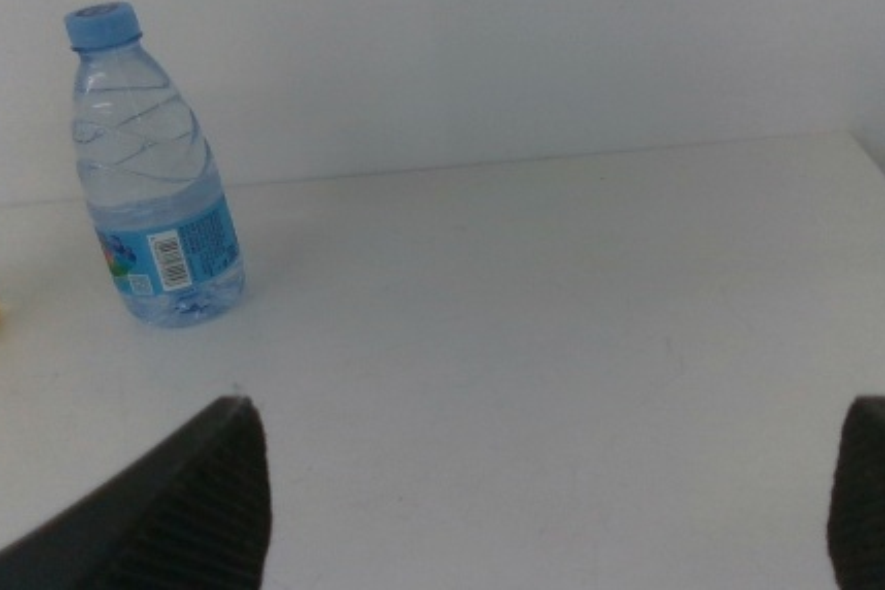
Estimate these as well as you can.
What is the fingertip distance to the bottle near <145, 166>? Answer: Approximately 39.0 cm
